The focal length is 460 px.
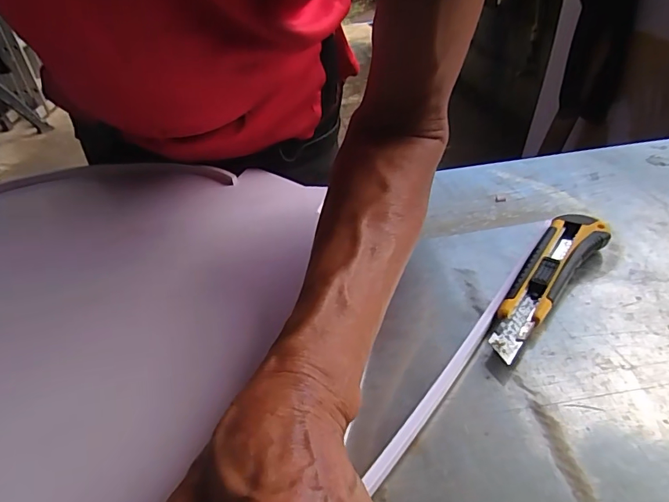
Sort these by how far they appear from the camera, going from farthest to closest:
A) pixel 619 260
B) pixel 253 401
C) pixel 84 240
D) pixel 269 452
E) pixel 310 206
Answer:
pixel 84 240 → pixel 310 206 → pixel 619 260 → pixel 253 401 → pixel 269 452

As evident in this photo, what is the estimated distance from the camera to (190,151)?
505 mm

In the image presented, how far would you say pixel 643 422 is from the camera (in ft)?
0.82

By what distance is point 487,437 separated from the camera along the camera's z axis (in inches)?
9.99

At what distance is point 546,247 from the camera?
352 mm

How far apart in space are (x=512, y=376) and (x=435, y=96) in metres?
0.18

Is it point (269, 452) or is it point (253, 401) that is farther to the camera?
point (253, 401)

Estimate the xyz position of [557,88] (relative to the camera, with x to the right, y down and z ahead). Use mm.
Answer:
(868, -633, 1781)

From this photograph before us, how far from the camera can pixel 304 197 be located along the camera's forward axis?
1.553ft

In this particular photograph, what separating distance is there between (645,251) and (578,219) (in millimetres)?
56

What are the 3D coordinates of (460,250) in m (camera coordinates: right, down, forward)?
(0.107, 0.000, 0.391)

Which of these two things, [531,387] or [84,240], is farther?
[84,240]

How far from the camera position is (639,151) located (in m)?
0.52

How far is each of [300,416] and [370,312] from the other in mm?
82

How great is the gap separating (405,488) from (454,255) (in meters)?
0.20

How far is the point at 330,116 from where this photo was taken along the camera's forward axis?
1.741 feet

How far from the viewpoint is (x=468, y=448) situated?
0.25m

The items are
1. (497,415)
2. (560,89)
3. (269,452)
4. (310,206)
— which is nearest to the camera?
(269,452)

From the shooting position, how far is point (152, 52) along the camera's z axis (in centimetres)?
31.2

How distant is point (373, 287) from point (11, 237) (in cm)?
45.6

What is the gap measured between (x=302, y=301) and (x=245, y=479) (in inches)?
4.10

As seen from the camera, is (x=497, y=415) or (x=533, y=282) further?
(x=533, y=282)

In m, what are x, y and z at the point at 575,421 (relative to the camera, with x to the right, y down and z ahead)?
(0.134, 0.094, 0.254)
